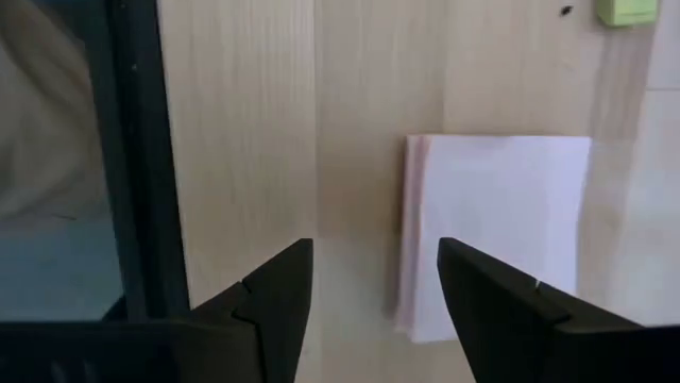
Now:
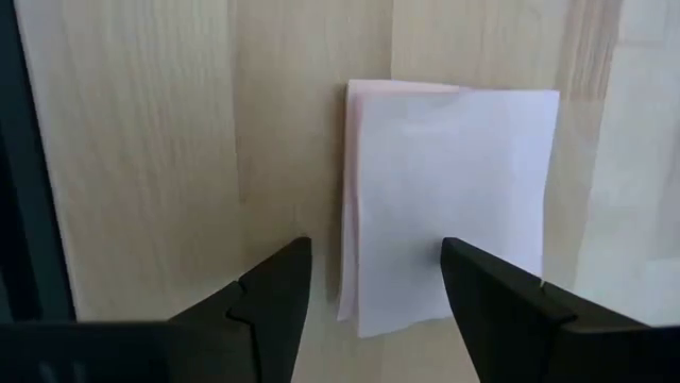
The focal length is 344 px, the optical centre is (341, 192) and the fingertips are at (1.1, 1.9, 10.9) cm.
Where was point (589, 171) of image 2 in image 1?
[621, 200]
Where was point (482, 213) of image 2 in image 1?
[522, 236]
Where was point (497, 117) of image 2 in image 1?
[536, 158]
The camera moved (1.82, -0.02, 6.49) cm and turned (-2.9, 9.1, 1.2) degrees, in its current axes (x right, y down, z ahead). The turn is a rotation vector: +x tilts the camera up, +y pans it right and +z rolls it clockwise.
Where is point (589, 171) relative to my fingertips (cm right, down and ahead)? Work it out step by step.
Match in image 1: (621, 200)
Lens distortion: small
With the camera's turn undone = (621, 200) rotated by (2.9, -9.1, -1.2) degrees = (540, 178)
Disparity in x = 540 - 589 = -49 px
Pixels from centre = 540 - 341 = 199 px
Depth = (focal length * move right - pixels from centre * move ahead) / disparity = (344 * 1.82 - 199 * 6.49) / (-49) = (626.08 - 1291.51) / (-49) = -665.43 / (-49) = 13.6 cm
Right of the camera = (x - centre x) * depth / focal length = (589 - 341) * 13.6 / 344 = 9.8 cm
Down from the camera = (y - centre y) * depth / focal length = (171 - 192) * 13.6 / 344 = -0.8 cm
Offset = (right, down, depth) - fingertips = (9.8, -0.8, 13.6) - (1.1, 1.9, 10.9) = (8.7, -2.7, 2.7) cm
Between the fingers? no
